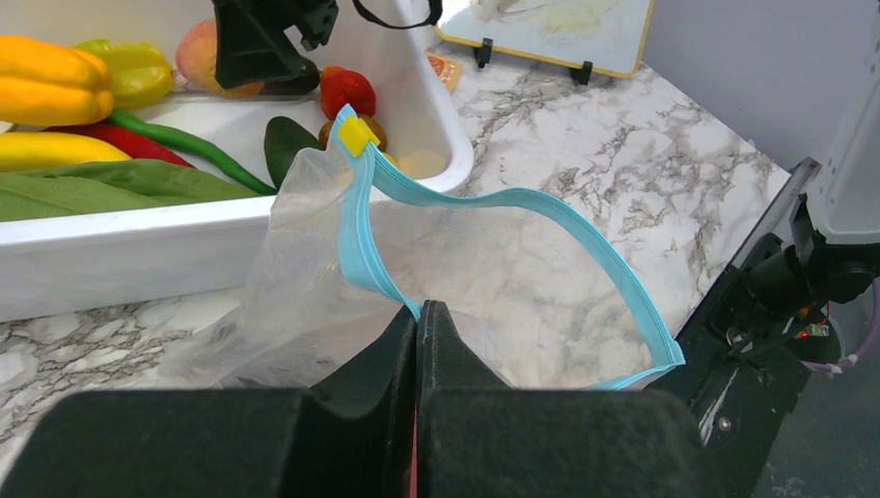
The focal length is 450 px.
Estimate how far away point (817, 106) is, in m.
0.638
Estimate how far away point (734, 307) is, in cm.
49.2
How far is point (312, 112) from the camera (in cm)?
50.0
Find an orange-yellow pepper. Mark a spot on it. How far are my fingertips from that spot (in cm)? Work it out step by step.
Where the fingertips would meet: at (422, 310), depth ~ 14.9 cm
Orange-yellow pepper: at (56, 93), depth ~ 35.4 cm
Forward = object depth - fingertip depth = 35.4 - 14.9 = 20.5 cm
Right of the fingertips ~ -30.1 cm
Down from the fingertips ~ -14.7 cm
Total distance = sqrt(forward**2 + right**2 + down**2) = sqrt(20.5**2 + (-30.1)**2 + (-14.7)**2) = 39.3 cm
